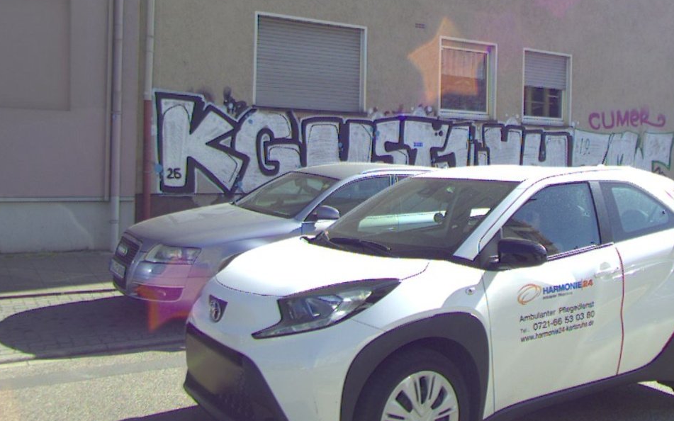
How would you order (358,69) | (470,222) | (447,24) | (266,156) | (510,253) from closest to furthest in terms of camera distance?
(510,253)
(470,222)
(266,156)
(358,69)
(447,24)

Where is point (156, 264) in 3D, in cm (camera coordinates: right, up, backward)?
(-159, -44, -621)

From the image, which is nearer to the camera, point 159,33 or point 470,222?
point 470,222

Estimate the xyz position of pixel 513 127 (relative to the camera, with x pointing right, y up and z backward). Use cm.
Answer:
(353, 160, -1381)

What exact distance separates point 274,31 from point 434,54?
3.19m

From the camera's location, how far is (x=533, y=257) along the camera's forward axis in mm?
3839

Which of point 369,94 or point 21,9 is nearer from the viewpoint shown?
point 21,9

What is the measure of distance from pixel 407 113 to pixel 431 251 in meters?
8.97

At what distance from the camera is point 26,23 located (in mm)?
9557

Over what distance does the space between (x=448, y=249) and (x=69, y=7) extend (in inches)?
307

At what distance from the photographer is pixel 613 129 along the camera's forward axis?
1534 centimetres

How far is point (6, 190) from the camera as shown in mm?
9405

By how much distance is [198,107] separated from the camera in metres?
10.7

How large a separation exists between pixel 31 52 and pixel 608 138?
1179 centimetres

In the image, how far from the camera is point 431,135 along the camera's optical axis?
42.3 ft

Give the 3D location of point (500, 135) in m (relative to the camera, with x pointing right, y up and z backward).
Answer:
(3.26, 1.44, -13.80)

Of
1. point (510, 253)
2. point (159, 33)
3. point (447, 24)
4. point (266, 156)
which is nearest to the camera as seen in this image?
point (510, 253)

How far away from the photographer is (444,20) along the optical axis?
12.8 m

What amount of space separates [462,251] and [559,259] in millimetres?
583

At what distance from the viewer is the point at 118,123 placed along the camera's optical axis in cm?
1002

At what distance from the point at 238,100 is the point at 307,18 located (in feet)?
6.26

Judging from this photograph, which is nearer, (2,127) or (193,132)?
(2,127)

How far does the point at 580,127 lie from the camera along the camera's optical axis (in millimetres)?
14829
